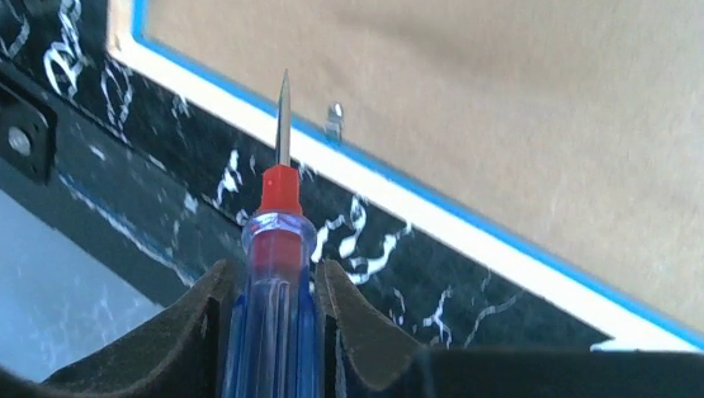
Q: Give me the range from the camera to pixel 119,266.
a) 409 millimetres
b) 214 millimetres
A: a)
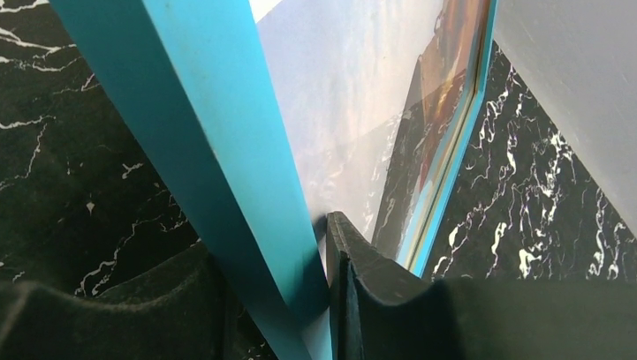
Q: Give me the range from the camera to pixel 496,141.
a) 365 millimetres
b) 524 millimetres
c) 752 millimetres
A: b)
